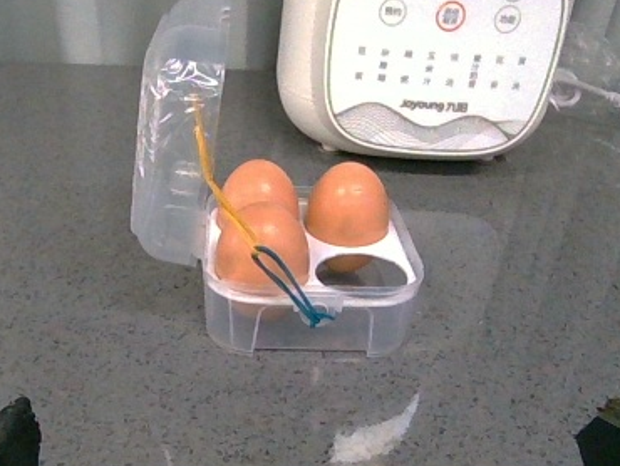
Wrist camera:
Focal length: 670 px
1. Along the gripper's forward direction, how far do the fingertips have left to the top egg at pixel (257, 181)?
around 23.0 centimeters
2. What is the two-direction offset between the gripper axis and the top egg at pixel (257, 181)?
0.5 centimeters to the left, then 5.1 centimeters down
